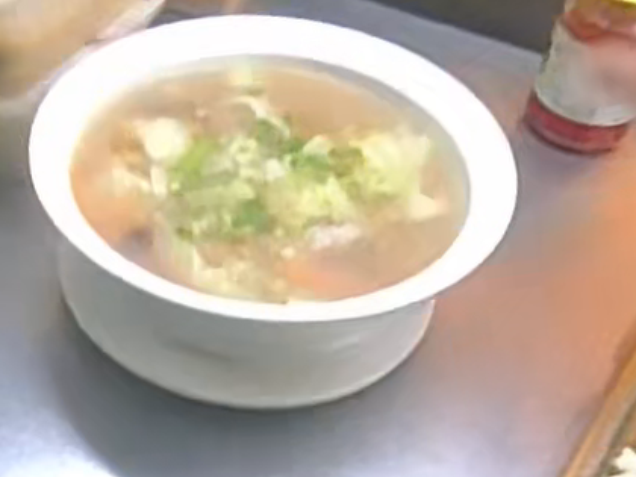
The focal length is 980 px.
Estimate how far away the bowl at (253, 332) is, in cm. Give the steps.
Edges: (33, 191), (518, 191)
True size: about 25.7 cm
Size in pixels = 518 - 33 = 485 px
Distance = focal length * true size / size in pixels = 980 * 25.7 / 485 = 51.9 cm
